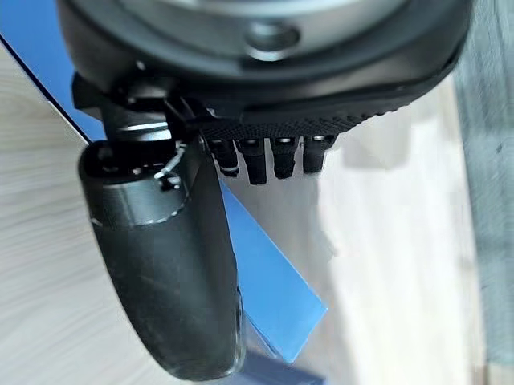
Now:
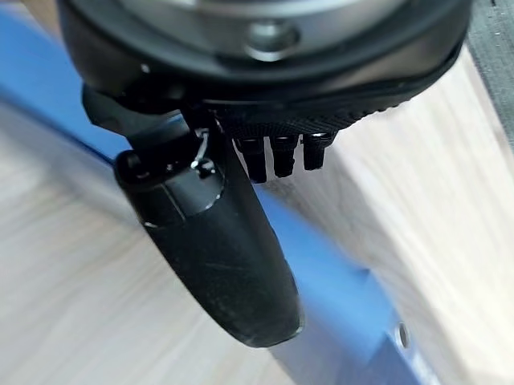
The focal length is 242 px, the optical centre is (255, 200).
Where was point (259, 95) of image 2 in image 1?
on the gripper
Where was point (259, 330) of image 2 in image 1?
on the gripper
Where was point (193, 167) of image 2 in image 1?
moved
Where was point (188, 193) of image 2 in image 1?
moved
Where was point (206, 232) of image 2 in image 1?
on the gripper
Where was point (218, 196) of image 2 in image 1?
moved
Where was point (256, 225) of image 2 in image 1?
on the gripper
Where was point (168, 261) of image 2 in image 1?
on the gripper
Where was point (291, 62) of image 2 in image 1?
on the gripper
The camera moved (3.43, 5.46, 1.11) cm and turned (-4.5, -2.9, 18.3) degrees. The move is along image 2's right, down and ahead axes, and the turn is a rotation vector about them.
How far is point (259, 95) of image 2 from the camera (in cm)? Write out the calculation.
In image 1: it moves with the camera, so can't triangulate
Depth by eye ≈ 5.1 cm
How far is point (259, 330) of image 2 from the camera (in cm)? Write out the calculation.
In image 1: it moves with the camera, so can't triangulate
Depth by eye ≈ 9.0 cm
